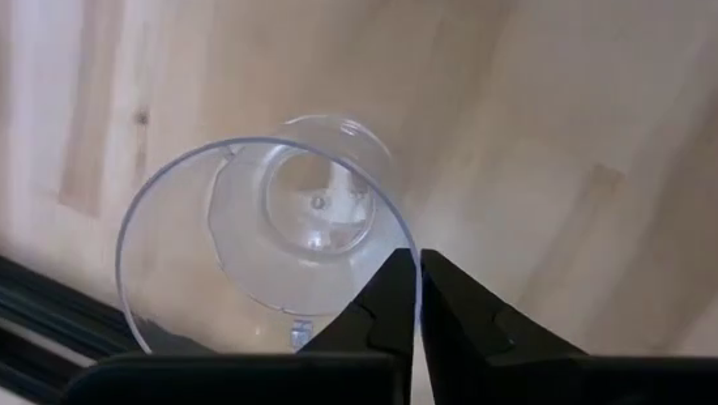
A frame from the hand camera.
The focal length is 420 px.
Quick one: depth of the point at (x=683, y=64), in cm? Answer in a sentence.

The camera is separated from the point at (x=683, y=64) by 14.3 cm.

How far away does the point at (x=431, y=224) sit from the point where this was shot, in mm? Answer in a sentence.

From the lens, the point at (x=431, y=224) is about 187 mm away.

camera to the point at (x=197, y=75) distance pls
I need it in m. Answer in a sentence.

The z-distance from the camera to the point at (x=197, y=75) is 0.193 m.

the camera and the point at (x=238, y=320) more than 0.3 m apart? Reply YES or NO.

NO

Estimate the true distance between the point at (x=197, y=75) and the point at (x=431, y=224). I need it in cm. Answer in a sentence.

From the point at (x=197, y=75) to the point at (x=431, y=224) it is 12.4 cm.

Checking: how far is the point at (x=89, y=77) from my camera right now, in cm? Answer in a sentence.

The point at (x=89, y=77) is at a depth of 20.9 cm.

